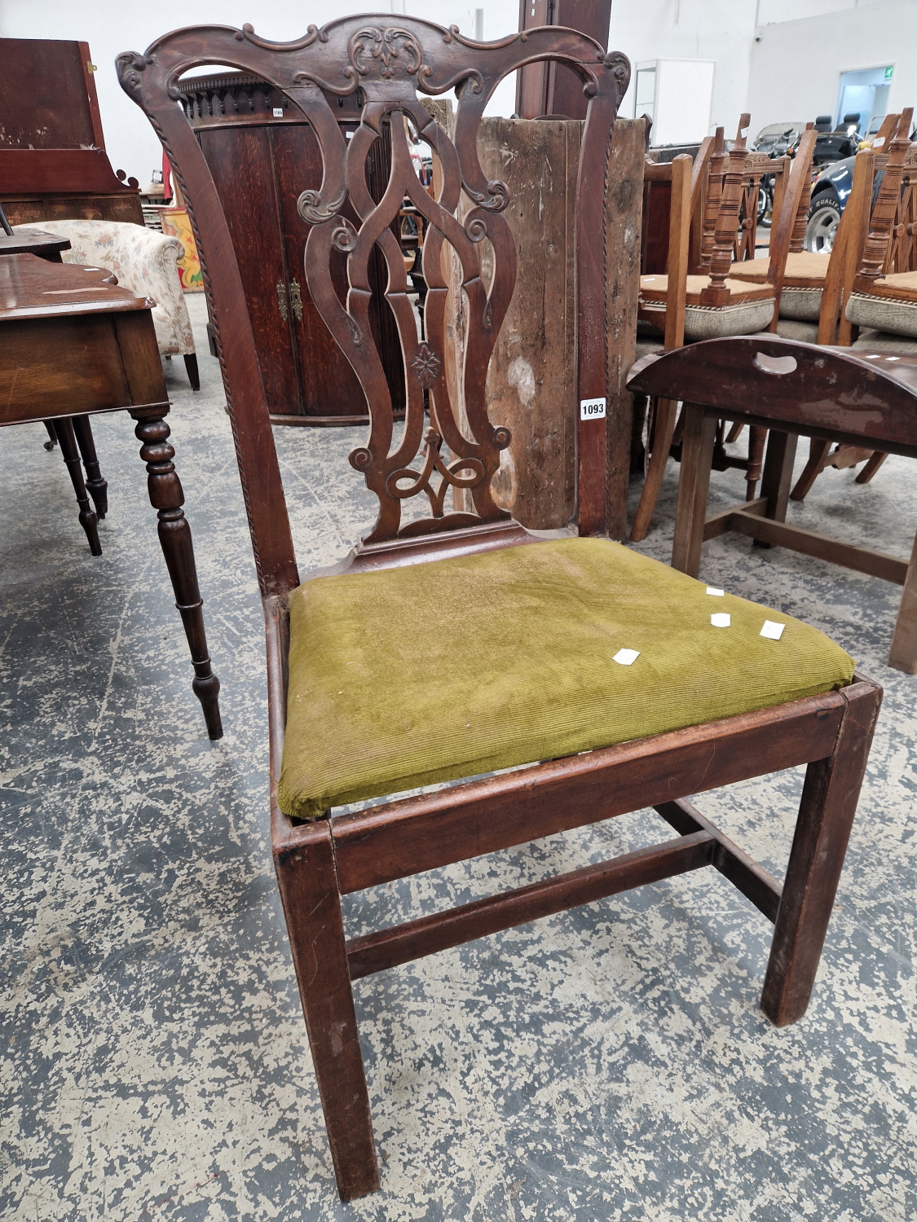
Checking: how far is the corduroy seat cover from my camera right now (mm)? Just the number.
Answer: 770
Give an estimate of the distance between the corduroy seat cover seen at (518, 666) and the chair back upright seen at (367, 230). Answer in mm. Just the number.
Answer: 461
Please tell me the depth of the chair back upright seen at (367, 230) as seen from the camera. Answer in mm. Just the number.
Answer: 915
